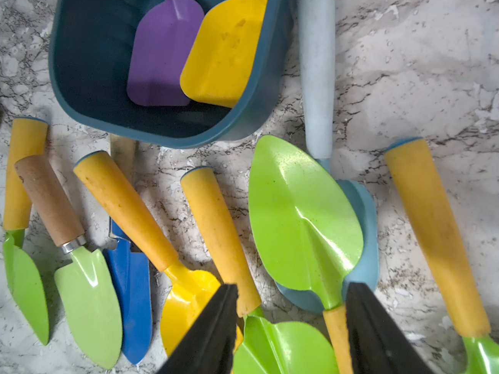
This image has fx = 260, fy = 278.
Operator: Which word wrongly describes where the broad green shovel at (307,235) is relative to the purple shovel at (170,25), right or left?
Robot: Left.
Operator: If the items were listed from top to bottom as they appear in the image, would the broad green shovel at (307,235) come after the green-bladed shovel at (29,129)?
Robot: Yes.
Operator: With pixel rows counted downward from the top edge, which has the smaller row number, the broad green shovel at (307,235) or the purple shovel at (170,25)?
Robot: The purple shovel.
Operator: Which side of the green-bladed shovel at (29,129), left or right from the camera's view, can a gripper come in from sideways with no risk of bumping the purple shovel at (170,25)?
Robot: Left.
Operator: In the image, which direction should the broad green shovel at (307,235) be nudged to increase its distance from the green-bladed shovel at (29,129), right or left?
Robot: Right.
